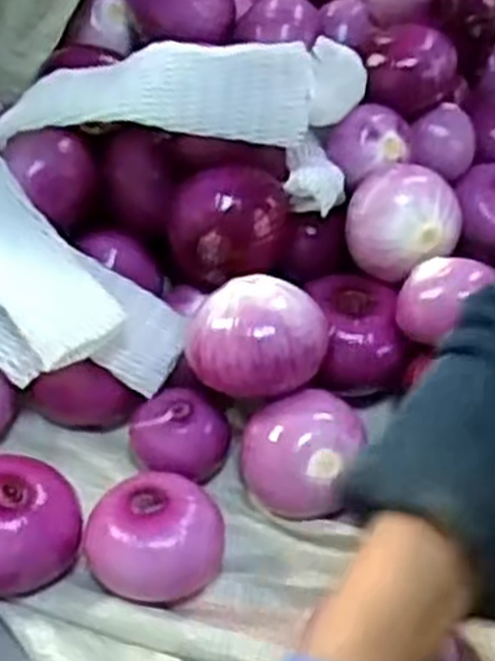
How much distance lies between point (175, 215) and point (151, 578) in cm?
26.2

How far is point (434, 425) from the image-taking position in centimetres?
40.8

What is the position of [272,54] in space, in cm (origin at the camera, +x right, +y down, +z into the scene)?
(1.8, -19.3, 66.4)

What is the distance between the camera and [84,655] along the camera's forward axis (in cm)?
59.1

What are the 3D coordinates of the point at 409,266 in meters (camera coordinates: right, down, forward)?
(0.120, -0.047, 0.701)

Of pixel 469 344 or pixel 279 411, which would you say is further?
pixel 279 411

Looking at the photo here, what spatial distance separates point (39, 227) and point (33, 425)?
14.7 centimetres

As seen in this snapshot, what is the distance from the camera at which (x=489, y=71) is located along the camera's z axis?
925mm

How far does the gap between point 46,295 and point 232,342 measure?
0.438ft

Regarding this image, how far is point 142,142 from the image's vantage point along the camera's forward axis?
71.5cm

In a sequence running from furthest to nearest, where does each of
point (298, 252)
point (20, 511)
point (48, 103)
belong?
1. point (298, 252)
2. point (48, 103)
3. point (20, 511)

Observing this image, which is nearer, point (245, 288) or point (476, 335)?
point (476, 335)

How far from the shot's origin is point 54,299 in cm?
63.9

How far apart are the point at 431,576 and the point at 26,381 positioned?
0.372m

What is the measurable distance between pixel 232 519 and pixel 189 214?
0.219m

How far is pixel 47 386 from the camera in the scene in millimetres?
675

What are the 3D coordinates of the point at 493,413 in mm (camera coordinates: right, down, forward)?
(105, 36, 404)

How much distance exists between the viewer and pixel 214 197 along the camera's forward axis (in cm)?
68.0

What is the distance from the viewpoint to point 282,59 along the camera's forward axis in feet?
2.210

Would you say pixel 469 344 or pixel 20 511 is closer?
pixel 469 344

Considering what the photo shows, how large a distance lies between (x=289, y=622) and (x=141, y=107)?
354 mm

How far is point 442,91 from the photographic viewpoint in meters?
0.780

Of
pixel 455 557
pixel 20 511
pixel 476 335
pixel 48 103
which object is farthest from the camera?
pixel 48 103
